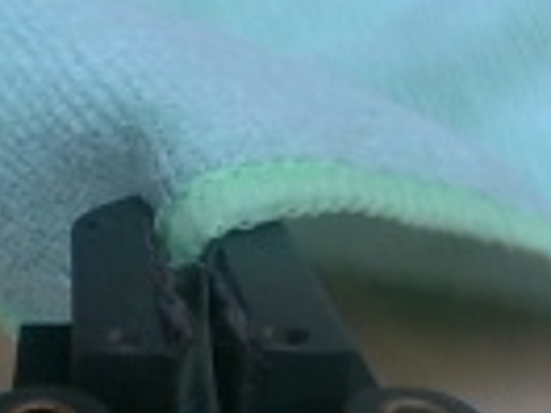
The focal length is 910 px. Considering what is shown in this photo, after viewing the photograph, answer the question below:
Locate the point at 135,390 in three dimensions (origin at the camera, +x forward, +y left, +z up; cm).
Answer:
(7.6, 1.2, -1.6)

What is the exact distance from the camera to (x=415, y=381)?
0.598 feet

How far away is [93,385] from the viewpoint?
0.075 metres

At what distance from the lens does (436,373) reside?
184mm

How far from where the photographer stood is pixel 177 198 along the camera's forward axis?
0.111 m

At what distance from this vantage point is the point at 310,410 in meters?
0.078

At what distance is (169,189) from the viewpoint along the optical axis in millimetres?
115

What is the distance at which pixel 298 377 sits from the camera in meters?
0.078

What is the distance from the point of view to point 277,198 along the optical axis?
0.363 feet

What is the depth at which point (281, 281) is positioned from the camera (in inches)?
3.54

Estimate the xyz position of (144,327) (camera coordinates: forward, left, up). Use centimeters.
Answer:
(8.0, 1.2, -1.1)
